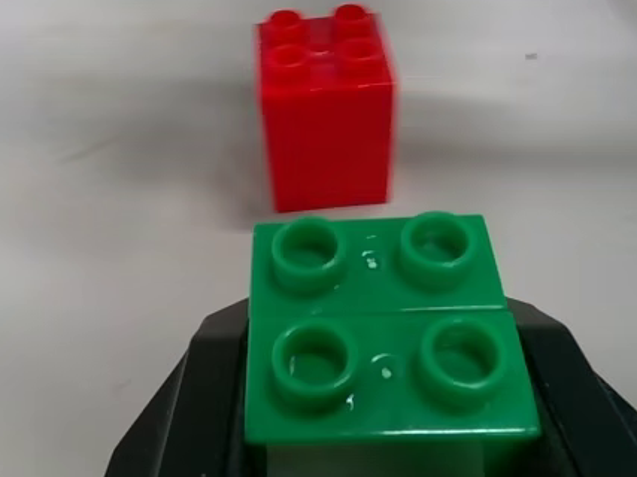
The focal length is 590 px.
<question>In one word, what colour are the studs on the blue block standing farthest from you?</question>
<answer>Red</answer>
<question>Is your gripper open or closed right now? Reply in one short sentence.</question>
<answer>It is closed around the green block.</answer>
<question>Is the spot at pixel [370, 312] nearer the camera than the spot at pixel [318, 58] is? Format: JSON</question>
<answer>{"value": true}</answer>
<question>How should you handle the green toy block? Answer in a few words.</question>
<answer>Grip its flat sides firmly.</answer>
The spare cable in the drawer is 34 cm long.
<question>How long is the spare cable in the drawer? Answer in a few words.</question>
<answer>34 cm long</answer>
<question>Compute the depth of the green cube at [390, 358] in camera coordinates. [centimeters] Format: JSON</question>
<answer>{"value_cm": 6.7}</answer>
